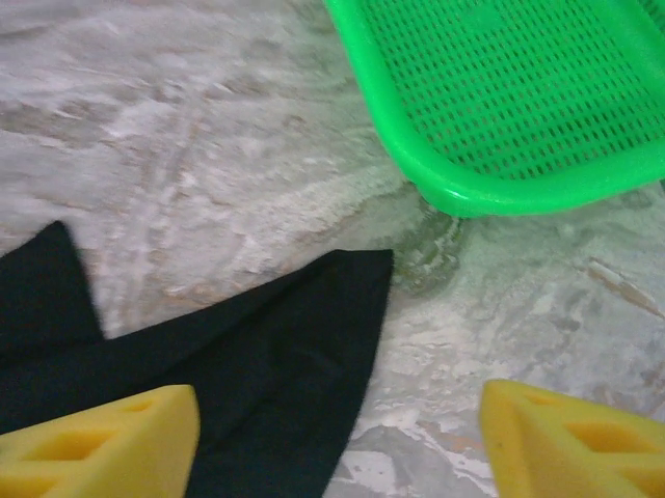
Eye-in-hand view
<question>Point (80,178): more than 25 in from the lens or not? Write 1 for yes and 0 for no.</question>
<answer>0</answer>
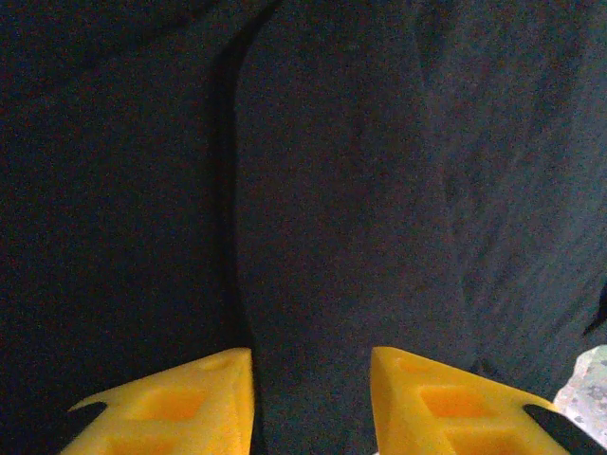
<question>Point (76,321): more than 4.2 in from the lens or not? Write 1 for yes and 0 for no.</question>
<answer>0</answer>
